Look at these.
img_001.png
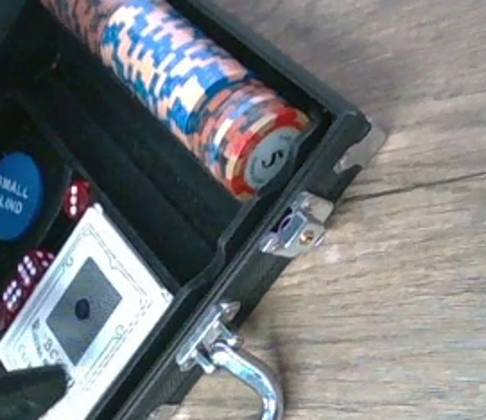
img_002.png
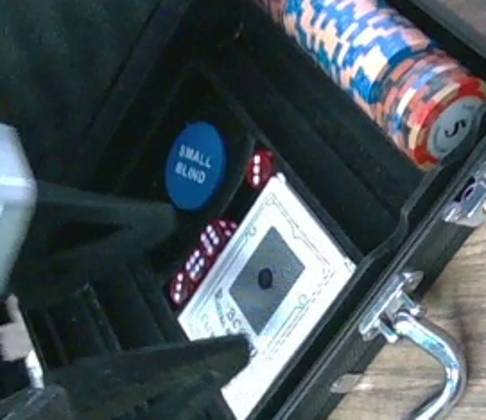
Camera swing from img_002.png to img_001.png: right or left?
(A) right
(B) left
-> (A)
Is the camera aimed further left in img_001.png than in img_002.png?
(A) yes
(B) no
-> (B)
